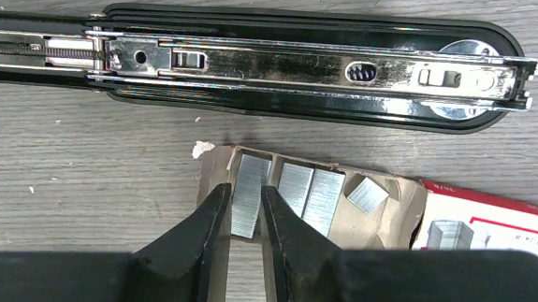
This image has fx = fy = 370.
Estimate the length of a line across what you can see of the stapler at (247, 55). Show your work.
Physical size ≈ 3.9 cm
Opposite edges: (244, 113), (250, 8)
Apparent size = √((250 - 244)² + (113 - 8)²) = 105 px
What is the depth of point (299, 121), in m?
0.150
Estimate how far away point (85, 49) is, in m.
0.122
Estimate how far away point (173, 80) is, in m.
0.120
